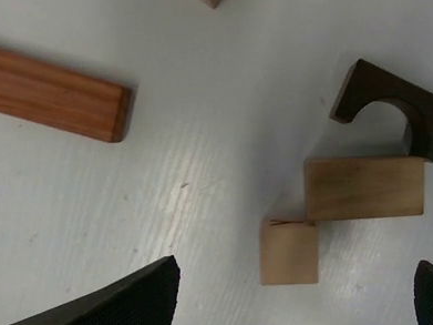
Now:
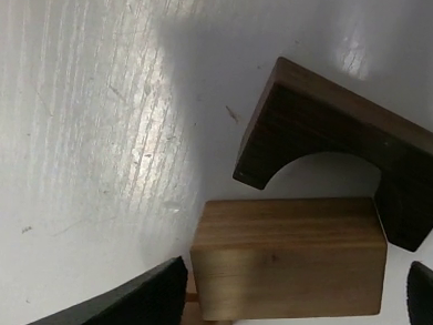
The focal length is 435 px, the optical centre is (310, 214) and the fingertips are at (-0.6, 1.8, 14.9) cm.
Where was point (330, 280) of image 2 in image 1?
[391, 185]
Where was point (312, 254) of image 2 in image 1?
[380, 165]
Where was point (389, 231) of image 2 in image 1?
[423, 151]
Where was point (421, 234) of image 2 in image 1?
out of view
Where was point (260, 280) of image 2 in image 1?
[349, 186]
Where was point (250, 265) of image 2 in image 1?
[343, 174]
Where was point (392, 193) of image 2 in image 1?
[422, 123]
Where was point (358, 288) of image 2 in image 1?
[409, 192]
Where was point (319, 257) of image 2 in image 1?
[384, 168]
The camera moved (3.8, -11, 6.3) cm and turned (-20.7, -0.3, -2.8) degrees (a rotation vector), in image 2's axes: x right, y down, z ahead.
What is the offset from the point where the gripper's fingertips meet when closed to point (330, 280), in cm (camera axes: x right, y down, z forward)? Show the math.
Match in image 1: (391, 185)
Lens distortion: small
Without the rotation = (391, 185) rotated by (20.7, 0.3, 2.8) degrees = (407, 20)
Disparity in y = 20 − 280 = -260 px
Pixels from centre = 20 − 214 = -194 px
Depth = (focal length × move down − pixels from centre × move ahead) / disparity = (435 × (-11) − (-194) × 6.3) / (-260) = (-4785 − (-1222.2)) / (-260) = -3562.8 / (-260) = 13.7 cm
Right of the camera = (x − centre x) × depth / focal length = (330 − 310) × 13.7 / 435 = 0.6 cm
Down from the camera = (y − centre y) × depth / focal length = (280 − 214) × 13.7 / 435 = 2.1 cm
From the fingertips = (right, down, depth) − fingertips = (0.6, 2.1, 13.7) − (-0.6, 1.8, 14.9) = (1.2, 0.3, -1.2) cm
Between the fingers? yes
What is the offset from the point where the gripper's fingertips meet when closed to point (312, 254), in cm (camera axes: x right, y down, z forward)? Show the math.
Match in image 1: (380, 165)
Lens distortion: small
Without the rotation = (380, 165) rotated by (20.7, 0.3, 2.8) degrees = (397, -5)
Disparity in y = -5 − 254 = -259 px
Pixels from centre = -5 − 214 = -219 px
Depth = (focal length × move down − pixels from centre × move ahead) / disparity = (435 × (-11) − (-219) × 6.3) / (-259) = (-4785 − (-1379.7)) / (-259) = -3405.3 / (-259) = 13.1 cm
Right of the camera = (x − centre x) × depth / focal length = (312 − 310) × 13.1 / 435 = 0.1 cm
Down from the camera = (y − centre y) × depth / focal length = (254 − 214) × 13.1 / 435 = 1.2 cm
From the fingertips = (right, down, depth) − fingertips = (0.1, 1.2, 13.1) − (-0.6, 1.8, 14.9) = (0.7, -0.6, -1.8) cm
Between the fingers? maybe
